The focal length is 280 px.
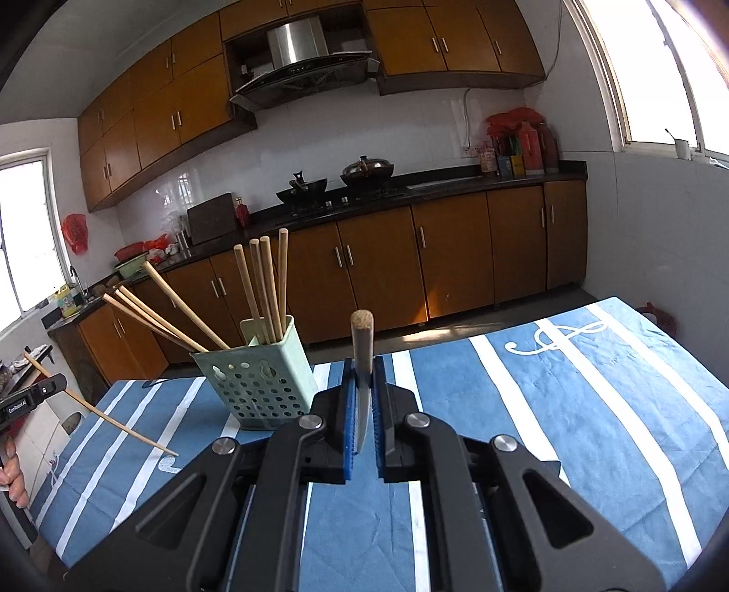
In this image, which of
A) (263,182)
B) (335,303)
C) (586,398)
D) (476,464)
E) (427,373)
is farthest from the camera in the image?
(263,182)

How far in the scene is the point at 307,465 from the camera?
66 mm

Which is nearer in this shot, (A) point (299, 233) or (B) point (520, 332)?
(B) point (520, 332)

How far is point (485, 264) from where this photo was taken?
1.457 metres

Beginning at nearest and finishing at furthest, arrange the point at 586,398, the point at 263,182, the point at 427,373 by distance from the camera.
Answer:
the point at 586,398
the point at 427,373
the point at 263,182

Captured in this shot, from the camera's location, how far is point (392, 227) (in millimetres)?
1379

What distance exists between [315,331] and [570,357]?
142.5 centimetres

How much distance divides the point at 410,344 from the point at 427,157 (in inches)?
49.07

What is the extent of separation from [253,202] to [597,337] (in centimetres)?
205.9

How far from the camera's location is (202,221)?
1.817 m

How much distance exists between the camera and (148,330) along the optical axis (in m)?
1.591

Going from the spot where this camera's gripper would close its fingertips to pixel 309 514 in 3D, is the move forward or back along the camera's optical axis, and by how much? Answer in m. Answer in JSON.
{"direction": "forward", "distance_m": 0.089}

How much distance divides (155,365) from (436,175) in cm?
242.9

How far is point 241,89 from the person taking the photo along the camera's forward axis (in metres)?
1.149

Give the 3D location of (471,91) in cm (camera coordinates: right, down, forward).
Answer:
(77.3, -147.2, 152.5)

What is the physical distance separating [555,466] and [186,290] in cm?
184.7

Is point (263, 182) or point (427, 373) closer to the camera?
point (427, 373)

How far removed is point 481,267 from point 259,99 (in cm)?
169.7

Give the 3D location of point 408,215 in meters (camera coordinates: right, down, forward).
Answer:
(0.218, -0.399, 1.352)

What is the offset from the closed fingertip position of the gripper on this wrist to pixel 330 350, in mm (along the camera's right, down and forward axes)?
(-202, 290, 1514)

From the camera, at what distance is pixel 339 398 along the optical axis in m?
0.094

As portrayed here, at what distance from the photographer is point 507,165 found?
5.107 feet

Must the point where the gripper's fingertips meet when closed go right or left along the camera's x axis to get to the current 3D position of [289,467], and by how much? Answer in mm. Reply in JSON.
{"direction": "left", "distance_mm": 20}

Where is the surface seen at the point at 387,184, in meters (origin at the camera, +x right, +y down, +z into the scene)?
(0.158, -0.735, 1.758)

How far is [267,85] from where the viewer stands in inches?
46.44

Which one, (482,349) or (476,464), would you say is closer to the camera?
(476,464)

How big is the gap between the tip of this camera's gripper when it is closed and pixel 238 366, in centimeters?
22.1
